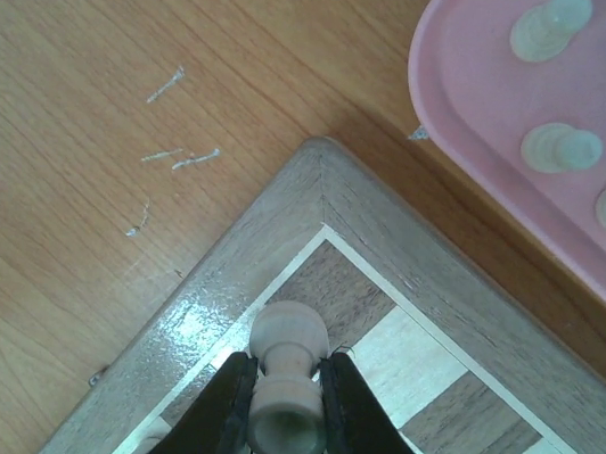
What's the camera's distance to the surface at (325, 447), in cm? 7.3 centimeters, roughly.
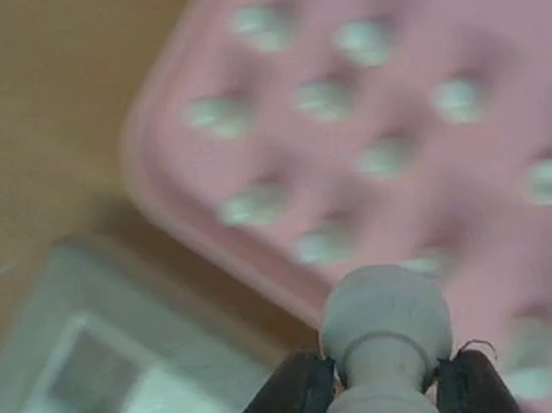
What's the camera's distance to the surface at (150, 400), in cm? 27.6 centimeters, roughly.
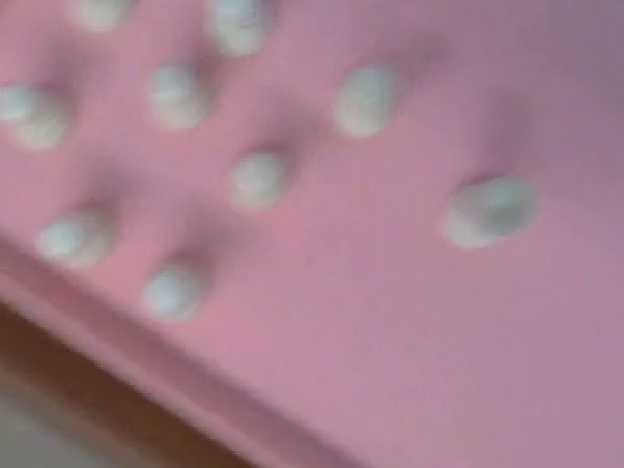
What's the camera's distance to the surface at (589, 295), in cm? 22.3 centimeters, roughly.
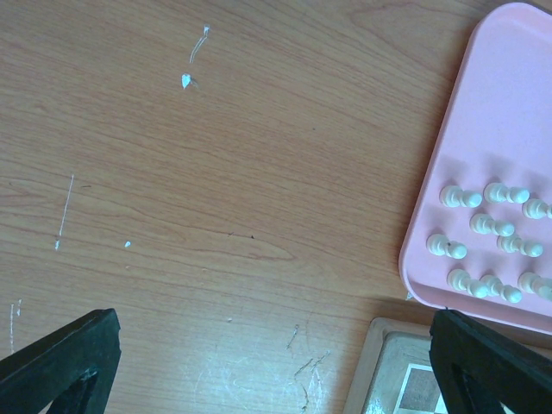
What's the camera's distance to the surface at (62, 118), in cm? 19.3 centimeters, roughly.
